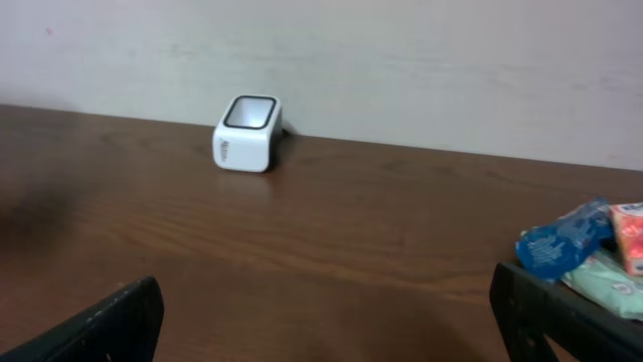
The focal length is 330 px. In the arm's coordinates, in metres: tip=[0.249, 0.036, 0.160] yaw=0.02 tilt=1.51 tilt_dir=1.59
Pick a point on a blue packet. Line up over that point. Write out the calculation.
Blue packet: at (555, 246)
Going straight down, the gripper lands: below the picture
Offset right in the picture ≈ 0.222 m
Offset up in the picture ≈ 0.171 m
Picture right, in the arm's axes = (cos(yaw), sin(yaw)) = (cos(0.02), sin(0.02)) = (1.000, 0.020)
Picture up, in the arm's axes = (-sin(yaw), cos(yaw)) = (-0.020, 1.000)
Move = offset right · picture right + offset up · picture up = 0.222 · (1.000, 0.020) + 0.171 · (-0.020, 1.000) = (0.219, 0.175) m
New position = tip + move = (0.249, 0.036) + (0.219, 0.175) = (0.468, 0.211) m
Length of the move = √(0.219² + 0.175²) = 0.280 m
Lined up to begin with (within 0.02 m)? 0.280 ≥ 0.02, so no
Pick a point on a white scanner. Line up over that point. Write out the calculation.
White scanner: at (246, 136)
Going straight down, the gripper lands: below the picture
Offset right in the picture ≈ -0.105 m
Offset up in the picture ≈ 0.374 m
Picture right, in the arm's axes = (cos(yaw), sin(yaw)) = (cos(0.02), sin(0.02)) = (1.000, 0.020)
Picture up, in the arm's axes = (-sin(yaw), cos(yaw)) = (-0.020, 1.000)
Move = offset right · picture right + offset up · picture up = -0.105 · (1.000, 0.020) + 0.374 · (-0.020, 1.000) = (-0.112, 0.372) m
New position = tip + move = (0.249, 0.036) + (-0.112, 0.372) = (0.137, 0.408) m
Length of the move = √((-0.112)² + 0.372²) = 0.388 m
Lined up to begin with (within 0.02 m)? 0.388 ≥ 0.02, so no
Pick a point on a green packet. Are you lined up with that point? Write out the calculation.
Green packet: at (599, 280)
Going straight down, the gripper lands: below the picture
Offset right in the picture ≈ 0.258 m
Offset up in the picture ≈ 0.152 m
Picture right, in the arm's axes = (cos(yaw), sin(yaw)) = (cos(0.02), sin(0.02)) = (1.000, 0.020)
Picture up, in the arm's axes = (-sin(yaw), cos(yaw)) = (-0.020, 1.000)
Move = offset right · picture right + offset up · picture up = 0.258 · (1.000, 0.020) + 0.152 · (-0.020, 1.000) = (0.255, 0.157) m
New position = tip + move = (0.249, 0.036) + (0.255, 0.157) = (0.504, 0.193) m
Length of the move = √(0.255² + 0.157²) = 0.299 m
Lined up (within 0.02 m)? 0.299 ≥ 0.02, so no
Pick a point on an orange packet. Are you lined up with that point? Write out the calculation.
Orange packet: at (628, 211)
Going straight down, the gripper lands: below the picture
Offset right in the picture ≈ 0.316 m
Offset up in the picture ≈ 0.211 m
Picture right, in the arm's axes = (cos(yaw), sin(yaw)) = (cos(0.02), sin(0.02)) = (1.000, 0.020)
Picture up, in the arm's axes = (-sin(yaw), cos(yaw)) = (-0.020, 1.000)
Move = offset right · picture right + offset up · picture up = 0.316 · (1.000, 0.020) + 0.211 · (-0.020, 1.000) = (0.312, 0.217) m
New position = tip + move = (0.249, 0.036) + (0.312, 0.217) = (0.561, 0.253) m
Length of the move = √(0.312² + 0.217²) = 0.380 m
Lined up (within 0.02 m)? 0.380 ≥ 0.02, so no
